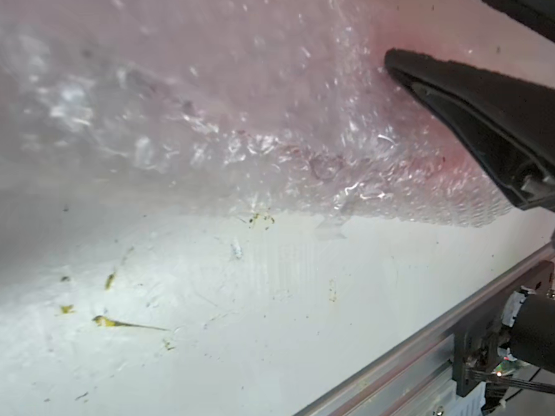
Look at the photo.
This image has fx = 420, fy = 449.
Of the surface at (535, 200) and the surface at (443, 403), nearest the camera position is the surface at (535, 200).
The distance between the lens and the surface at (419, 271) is 0.295 m.
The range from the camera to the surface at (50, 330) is 0.149 m.
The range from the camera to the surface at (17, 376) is 0.144 m.
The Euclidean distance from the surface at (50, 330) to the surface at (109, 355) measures 0.024 m.
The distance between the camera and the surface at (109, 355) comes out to 0.163 m.
